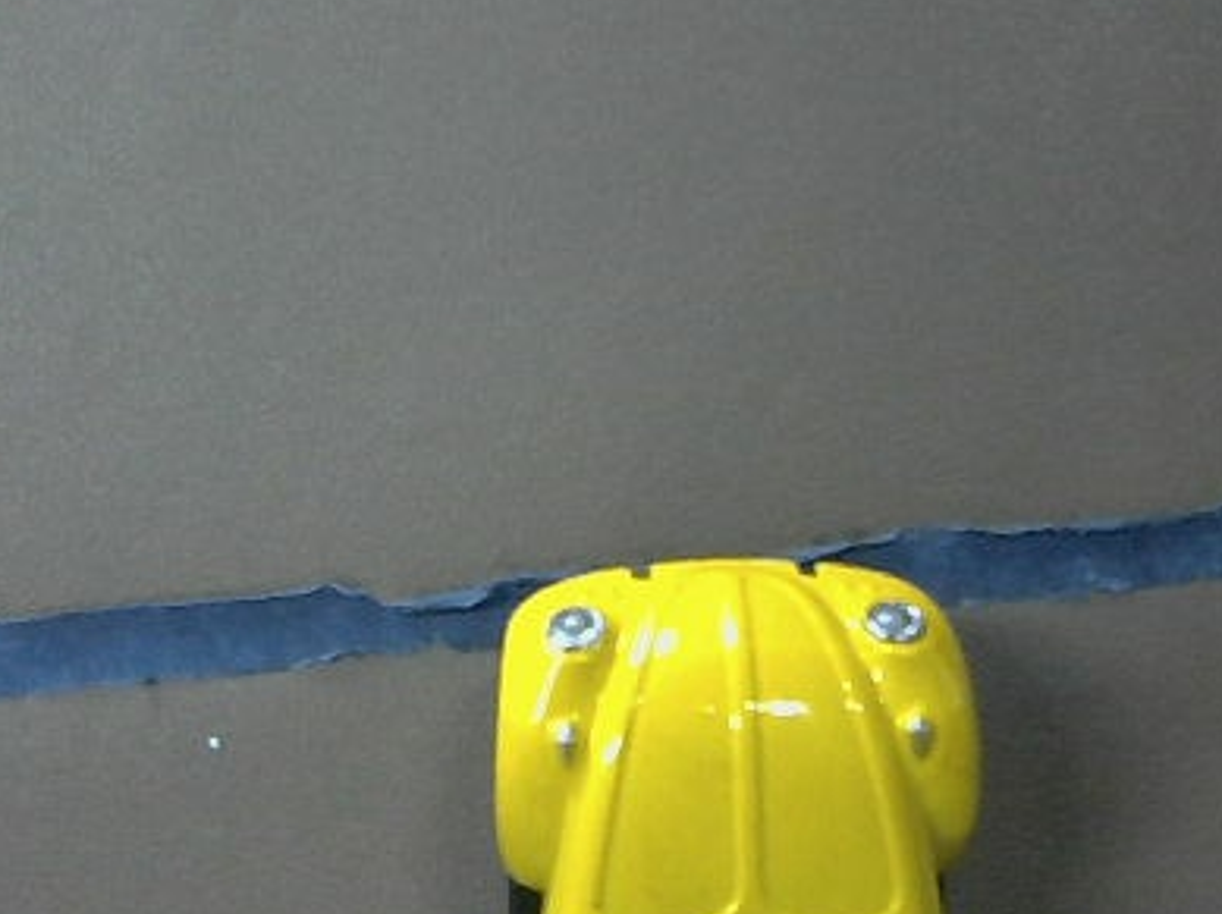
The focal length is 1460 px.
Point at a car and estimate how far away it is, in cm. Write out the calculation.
Location: (739, 821)
Opposite edges: (494, 805), (978, 805)
Span in the image = 978 - 494 = 484 px
True span ~ 4.6 cm
Distance = focal length * true span / span in the image = 1460 * 4.6 / 484 = 13.9 cm
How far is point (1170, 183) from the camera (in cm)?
18.0
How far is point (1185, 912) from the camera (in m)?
0.166
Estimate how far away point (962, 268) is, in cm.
18.0
